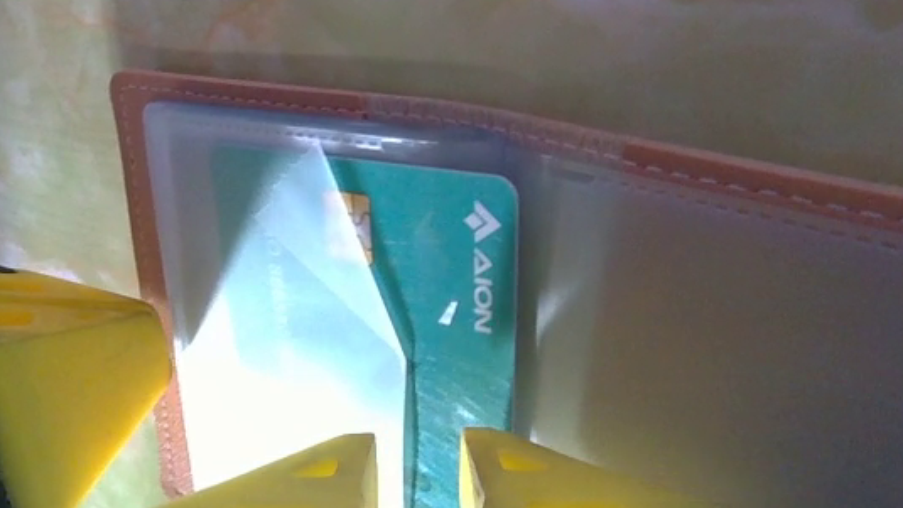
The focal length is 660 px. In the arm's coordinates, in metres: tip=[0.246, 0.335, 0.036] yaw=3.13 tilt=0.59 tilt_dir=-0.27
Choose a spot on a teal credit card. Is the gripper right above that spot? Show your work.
Teal credit card: pixel (461, 289)
Where the gripper would land: (464, 413)
Error right in the picture ≈ 0.000 m
Error up in the picture ≈ 0.021 m
Picture right, in the arm's axes = (cos(yaw), sin(yaw)) = (cos(3.13), sin(3.13)) = (-1.000, 0.012)
Picture up, in the arm's axes = (-sin(yaw), cos(yaw)) = (-0.012, -1.000)
Move = error right × picture right + error up × picture up = 0.000 × (-1.000, 0.012) + 0.021 × (-0.012, -1.000) = (0.000, -0.021) m
New position = tip + move = (0.246, 0.335) + (0.000, -0.021) = (0.246, 0.314) m
Length of the move = √(0.000² + (-0.021)²) = 0.021 m
Lined up (within 0.02 m)? 0.021 ≥ 0.02, so no
